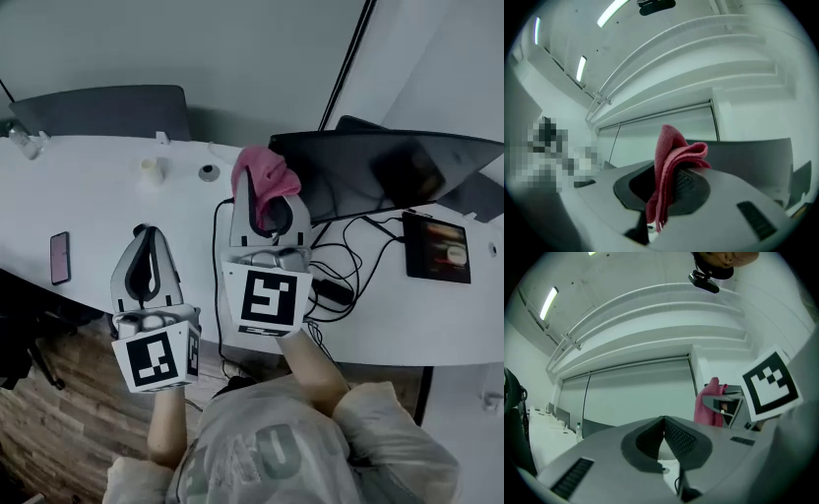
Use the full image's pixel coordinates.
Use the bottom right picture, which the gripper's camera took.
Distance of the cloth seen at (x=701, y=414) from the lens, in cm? 17.8 centimetres
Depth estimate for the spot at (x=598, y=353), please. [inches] 39.4 inches
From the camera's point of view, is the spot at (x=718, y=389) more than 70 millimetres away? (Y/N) Y
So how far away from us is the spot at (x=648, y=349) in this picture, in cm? 83.5 centimetres
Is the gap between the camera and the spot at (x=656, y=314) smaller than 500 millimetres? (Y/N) N
